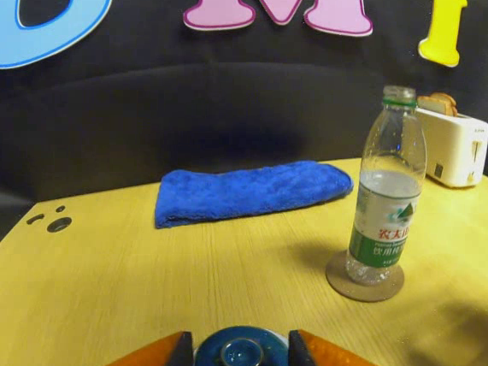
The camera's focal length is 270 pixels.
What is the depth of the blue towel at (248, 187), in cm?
48.9
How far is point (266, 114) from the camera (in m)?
0.484
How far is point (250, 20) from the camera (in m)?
0.357
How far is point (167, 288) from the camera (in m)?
0.299
